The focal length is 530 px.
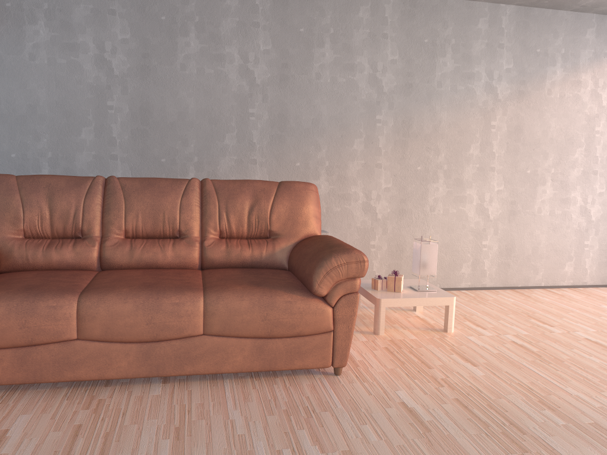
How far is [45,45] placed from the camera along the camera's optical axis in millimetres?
3765

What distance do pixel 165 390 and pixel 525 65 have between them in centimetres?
397

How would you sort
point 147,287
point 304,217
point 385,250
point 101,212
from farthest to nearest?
point 385,250
point 304,217
point 101,212
point 147,287

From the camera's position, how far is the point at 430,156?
4483mm

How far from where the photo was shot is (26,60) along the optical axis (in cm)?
375

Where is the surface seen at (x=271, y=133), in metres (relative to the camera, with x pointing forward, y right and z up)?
(4.18, -0.25, 0.75)

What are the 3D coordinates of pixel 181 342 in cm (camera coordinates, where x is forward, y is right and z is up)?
(248, -58, -54)

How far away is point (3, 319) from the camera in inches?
89.6

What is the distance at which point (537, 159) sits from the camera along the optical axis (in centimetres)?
470

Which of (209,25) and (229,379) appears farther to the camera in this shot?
(209,25)

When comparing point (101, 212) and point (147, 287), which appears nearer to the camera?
point (147, 287)

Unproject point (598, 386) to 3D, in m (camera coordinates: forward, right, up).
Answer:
(2.65, 1.49, -0.80)

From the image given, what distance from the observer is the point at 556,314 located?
398 centimetres

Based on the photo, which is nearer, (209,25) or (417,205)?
(209,25)

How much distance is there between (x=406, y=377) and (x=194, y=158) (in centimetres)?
234

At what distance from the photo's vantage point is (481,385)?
2.61 m

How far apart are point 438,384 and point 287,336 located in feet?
2.59

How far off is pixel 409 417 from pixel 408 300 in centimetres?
118

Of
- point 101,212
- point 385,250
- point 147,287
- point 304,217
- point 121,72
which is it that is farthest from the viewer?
point 385,250

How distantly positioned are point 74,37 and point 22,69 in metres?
0.43

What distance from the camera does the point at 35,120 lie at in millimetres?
3811

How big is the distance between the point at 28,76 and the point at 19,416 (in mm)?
2586

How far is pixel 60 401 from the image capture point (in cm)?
231
